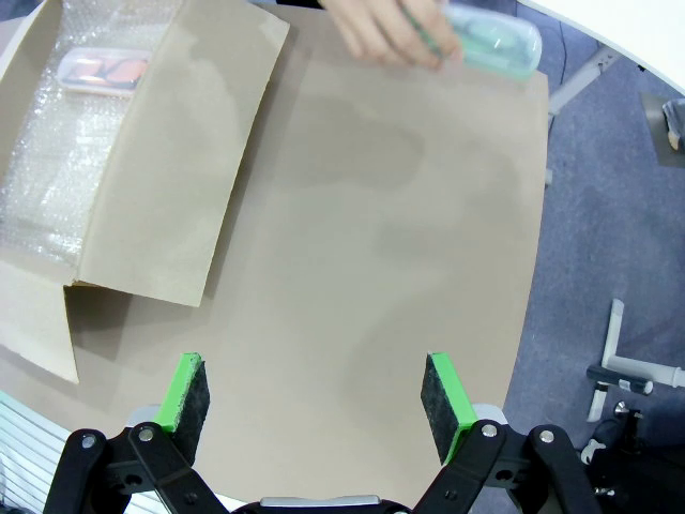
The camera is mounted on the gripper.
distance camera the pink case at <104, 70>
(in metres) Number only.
0.382
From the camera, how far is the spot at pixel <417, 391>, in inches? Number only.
15.4
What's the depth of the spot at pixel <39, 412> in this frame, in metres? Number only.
0.375
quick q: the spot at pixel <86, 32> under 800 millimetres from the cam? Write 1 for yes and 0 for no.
1
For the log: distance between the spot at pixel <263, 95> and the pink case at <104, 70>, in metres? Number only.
0.221
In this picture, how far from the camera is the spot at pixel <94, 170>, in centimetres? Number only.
38.9
